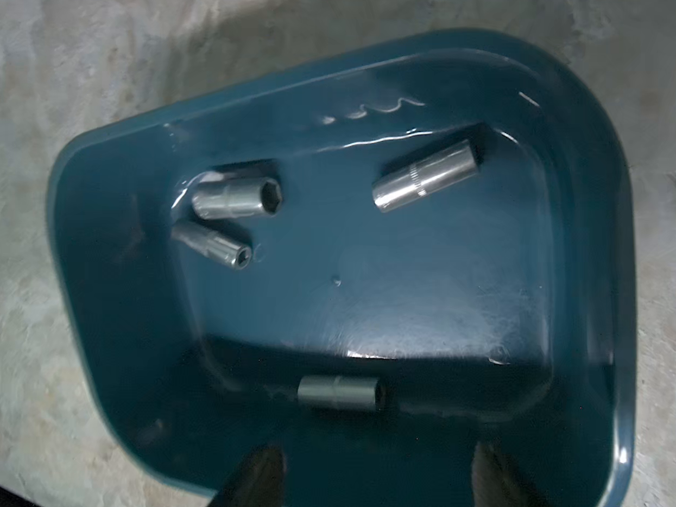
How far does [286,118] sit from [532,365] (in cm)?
14.9

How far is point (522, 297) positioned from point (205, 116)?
14.8cm

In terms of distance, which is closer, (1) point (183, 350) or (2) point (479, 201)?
(2) point (479, 201)

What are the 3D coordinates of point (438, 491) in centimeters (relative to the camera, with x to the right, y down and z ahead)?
(4.1, 8.9, 14.4)

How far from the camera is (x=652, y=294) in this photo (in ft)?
0.455

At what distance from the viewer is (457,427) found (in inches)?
6.85

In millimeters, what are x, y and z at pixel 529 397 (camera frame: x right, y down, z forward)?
(90, 63, 163)

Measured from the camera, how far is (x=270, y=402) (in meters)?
0.223

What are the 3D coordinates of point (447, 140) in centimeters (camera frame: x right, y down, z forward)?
(4.9, -4.7, 15.8)

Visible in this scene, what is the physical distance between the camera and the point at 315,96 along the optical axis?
0.129 metres

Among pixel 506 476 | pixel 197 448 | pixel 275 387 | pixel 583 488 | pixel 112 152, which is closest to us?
pixel 506 476

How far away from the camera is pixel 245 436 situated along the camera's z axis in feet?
0.662

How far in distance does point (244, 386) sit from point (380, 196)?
146mm

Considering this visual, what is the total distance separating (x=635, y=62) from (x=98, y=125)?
285 mm

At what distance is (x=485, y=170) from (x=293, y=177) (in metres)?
0.095

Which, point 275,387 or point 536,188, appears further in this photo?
point 275,387

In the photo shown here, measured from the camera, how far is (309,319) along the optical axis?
0.209 meters

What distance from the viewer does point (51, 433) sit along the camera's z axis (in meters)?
0.352

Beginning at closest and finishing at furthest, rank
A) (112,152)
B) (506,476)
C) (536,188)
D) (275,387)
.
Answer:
(506,476) < (536,188) < (112,152) < (275,387)

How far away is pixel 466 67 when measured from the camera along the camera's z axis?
10.4cm

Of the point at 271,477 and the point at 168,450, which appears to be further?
the point at 168,450

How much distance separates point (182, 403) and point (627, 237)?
235 millimetres

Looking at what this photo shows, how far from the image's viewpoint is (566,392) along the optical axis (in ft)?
0.489
